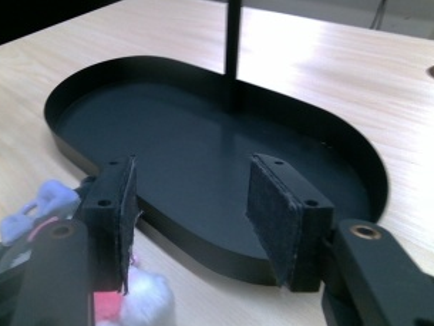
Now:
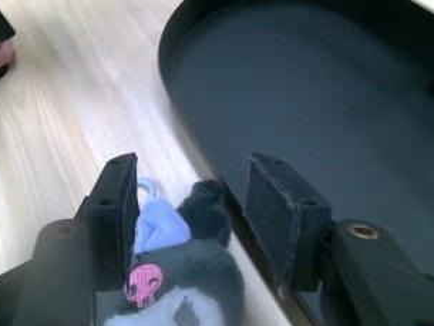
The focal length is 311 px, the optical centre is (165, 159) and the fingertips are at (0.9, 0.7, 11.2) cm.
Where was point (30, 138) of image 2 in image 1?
out of view
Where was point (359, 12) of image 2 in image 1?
[178, 82]
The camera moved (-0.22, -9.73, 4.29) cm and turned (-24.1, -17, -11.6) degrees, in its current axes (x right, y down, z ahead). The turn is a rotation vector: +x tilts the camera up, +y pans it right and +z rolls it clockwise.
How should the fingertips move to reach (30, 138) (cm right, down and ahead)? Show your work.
Match in image 1: out of view, so can't triangulate
Depth: about 23.6 cm
Right of the camera = (x - centre x) * depth / focal length = (30 - 165) * 23.6 / 311 = -10.2 cm
Down from the camera = (y - centre y) * depth / focal length = (138 - 159) * 23.6 / 311 = -1.6 cm
Offset = (right, down, depth) - fingertips = (-10.2, -1.6, 23.6) - (0.9, 0.7, 11.2) = (-11.1, -2.3, 12.4) cm
Between the fingers? no
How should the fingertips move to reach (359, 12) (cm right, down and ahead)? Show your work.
Match in image 1: (178, 82)
Lens distortion: small
Corrected for the turn = (178, 82) rotated by (24.1, 17, 11.6) degrees = (328, -80)
Parallax in y = -80 - 12 = -92 px
Pixels from centre = -80 - 159 = -239 px
Depth = (focal length * move down - pixels from centre * move ahead) / parallax = (311 * (-9.73) - (-239) * 4.29) / (-92) = (-3026.03 - (-1025.31)) / (-92) = -2000.72 / (-92) = 21.7 cm
Right of the camera: about 13.7 cm
Down from the camera: about -10.4 cm
Offset = (right, down, depth) - fingertips = (13.7, -10.4, 21.7) - (0.9, 0.7, 11.2) = (12.8, -11.1, 10.5) cm
Between the fingers? no
